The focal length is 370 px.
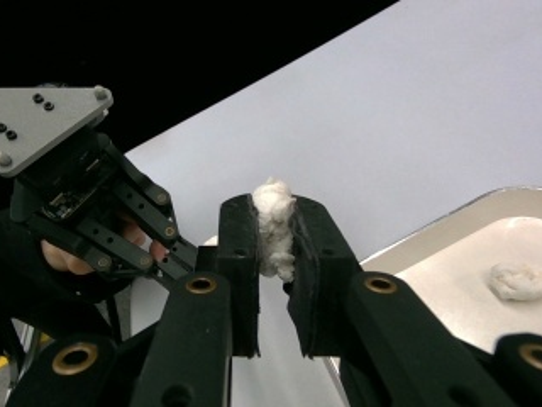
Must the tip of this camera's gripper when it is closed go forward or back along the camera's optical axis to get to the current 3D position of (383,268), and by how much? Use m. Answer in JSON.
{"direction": "forward", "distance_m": 0.112}

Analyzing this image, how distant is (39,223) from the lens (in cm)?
19.6

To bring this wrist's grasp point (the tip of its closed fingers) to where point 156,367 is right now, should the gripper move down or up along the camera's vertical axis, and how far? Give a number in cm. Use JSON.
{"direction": "down", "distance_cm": 1.7}

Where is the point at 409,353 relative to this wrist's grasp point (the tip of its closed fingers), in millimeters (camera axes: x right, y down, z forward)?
(21, 15, -57)

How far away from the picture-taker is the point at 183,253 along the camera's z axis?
206 mm

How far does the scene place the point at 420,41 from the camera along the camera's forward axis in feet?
1.31

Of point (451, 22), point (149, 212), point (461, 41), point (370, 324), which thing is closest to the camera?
point (370, 324)

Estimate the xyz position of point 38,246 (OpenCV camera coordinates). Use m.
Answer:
(-0.180, 0.033, 0.268)

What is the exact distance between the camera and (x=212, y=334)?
0.06m

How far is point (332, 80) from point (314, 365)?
1.016 ft

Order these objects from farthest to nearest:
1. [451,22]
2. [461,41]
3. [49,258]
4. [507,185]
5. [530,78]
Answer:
[451,22]
[461,41]
[530,78]
[49,258]
[507,185]

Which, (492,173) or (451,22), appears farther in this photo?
(451,22)

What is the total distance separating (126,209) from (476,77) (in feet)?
1.00

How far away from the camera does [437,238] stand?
224 mm

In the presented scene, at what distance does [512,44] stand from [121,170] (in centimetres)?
34.3

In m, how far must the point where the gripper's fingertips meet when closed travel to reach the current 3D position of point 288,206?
0.009

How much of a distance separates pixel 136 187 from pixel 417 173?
7.75 inches

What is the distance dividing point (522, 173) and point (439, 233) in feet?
0.24

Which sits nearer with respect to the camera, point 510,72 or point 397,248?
point 397,248

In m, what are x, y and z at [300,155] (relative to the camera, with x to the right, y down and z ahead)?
(0.026, -0.045, 0.345)

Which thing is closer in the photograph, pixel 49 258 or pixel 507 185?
pixel 507 185

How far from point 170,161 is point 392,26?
0.31 m

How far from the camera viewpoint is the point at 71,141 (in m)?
0.18

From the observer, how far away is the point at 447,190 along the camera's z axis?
25.7 centimetres

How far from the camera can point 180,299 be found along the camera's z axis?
0.07 m

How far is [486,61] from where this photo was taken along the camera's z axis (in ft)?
1.10

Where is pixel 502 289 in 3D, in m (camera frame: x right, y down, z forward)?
(0.113, 0.042, 0.191)
